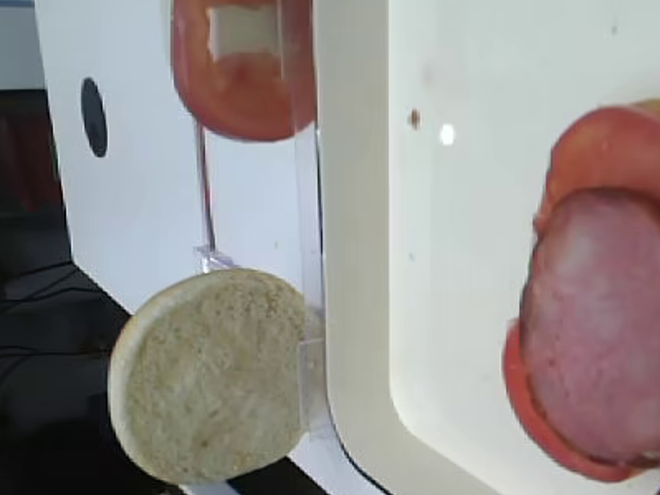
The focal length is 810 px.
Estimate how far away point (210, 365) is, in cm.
32.3
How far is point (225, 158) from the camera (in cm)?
41.5
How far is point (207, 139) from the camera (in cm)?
42.9
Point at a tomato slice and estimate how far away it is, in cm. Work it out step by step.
Location: (239, 93)
Endpoints: (172, 58), (311, 54)
Apparent size = sqrt((311 - 172)^2 + (58 - 54)^2) = 139 px
Real size ≈ 4.7 cm
Depth = focal length * real size / apparent size = 810 * 4.7 / 139 = 27.4 cm
